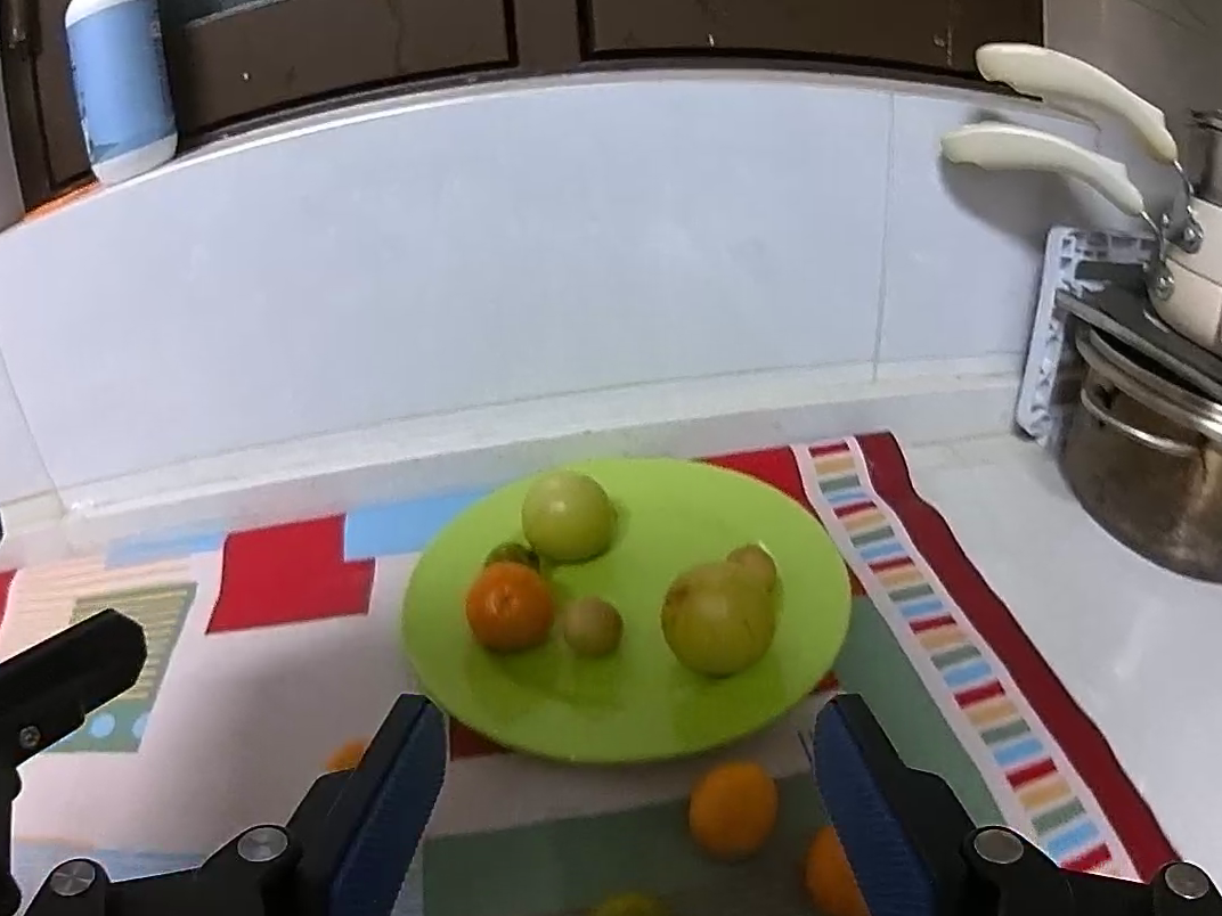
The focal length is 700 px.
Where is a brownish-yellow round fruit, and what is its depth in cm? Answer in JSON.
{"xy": [717, 613], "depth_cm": 28.4}
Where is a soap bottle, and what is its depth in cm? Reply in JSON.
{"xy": [115, 37], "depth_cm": 24.4}
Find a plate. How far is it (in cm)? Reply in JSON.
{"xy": [628, 705], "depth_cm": 29.4}
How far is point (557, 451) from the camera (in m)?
0.429
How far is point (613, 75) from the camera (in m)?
0.351
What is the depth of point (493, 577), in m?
0.317
